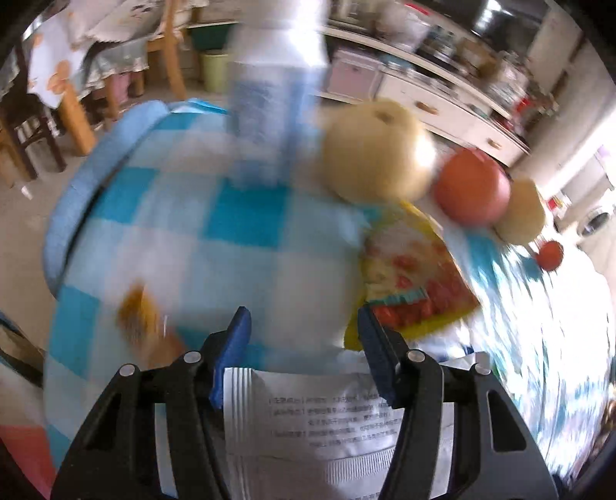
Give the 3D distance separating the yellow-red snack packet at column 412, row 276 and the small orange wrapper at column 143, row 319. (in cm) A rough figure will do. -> 16 centimeters
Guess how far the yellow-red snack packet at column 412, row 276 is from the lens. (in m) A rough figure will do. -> 0.12 meters
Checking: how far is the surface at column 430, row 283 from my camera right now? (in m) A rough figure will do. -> 0.11 meters
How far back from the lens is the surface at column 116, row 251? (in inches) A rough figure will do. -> 5 inches
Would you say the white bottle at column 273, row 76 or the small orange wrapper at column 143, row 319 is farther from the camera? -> the small orange wrapper
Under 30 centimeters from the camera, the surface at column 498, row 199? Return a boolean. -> true
